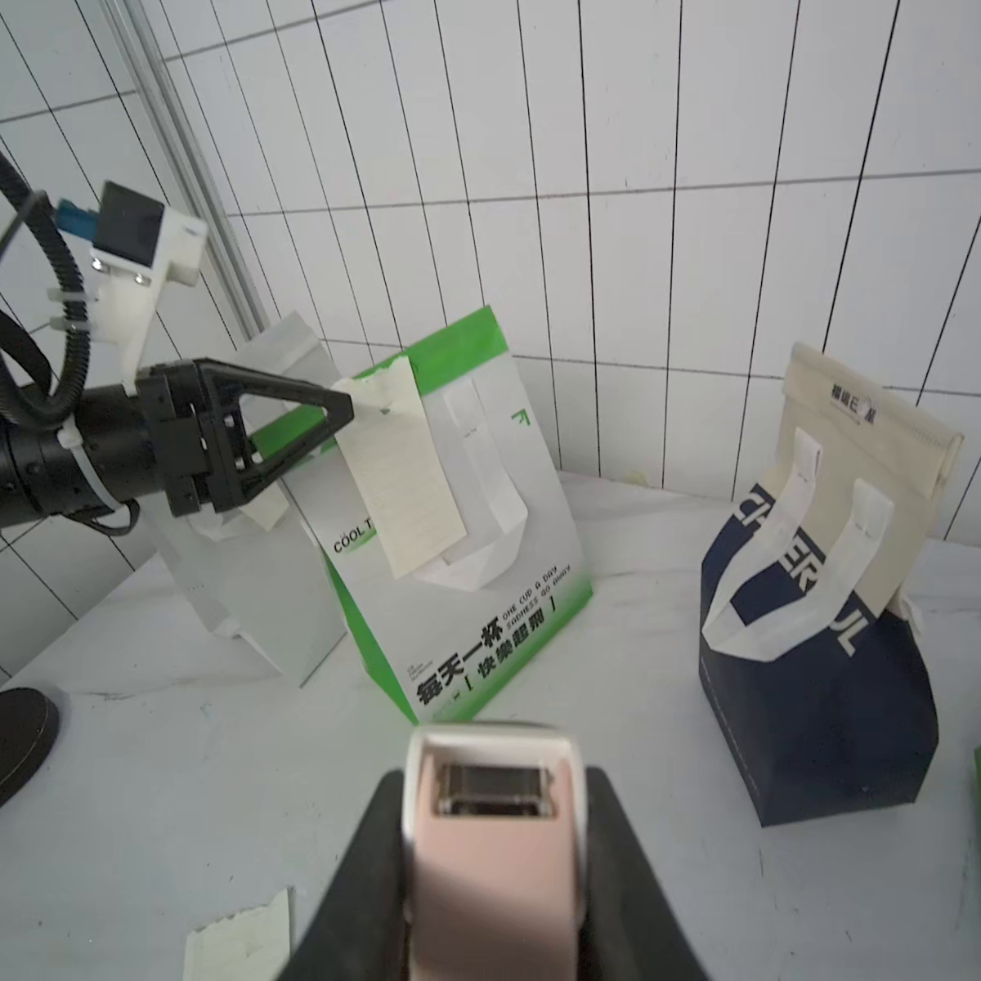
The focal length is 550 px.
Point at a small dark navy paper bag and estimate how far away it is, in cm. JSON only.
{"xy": [830, 713], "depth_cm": 30.0}
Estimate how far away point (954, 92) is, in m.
0.360
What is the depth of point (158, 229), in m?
0.267
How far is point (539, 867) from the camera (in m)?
0.069
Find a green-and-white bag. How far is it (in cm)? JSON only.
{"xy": [459, 570], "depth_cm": 40.7}
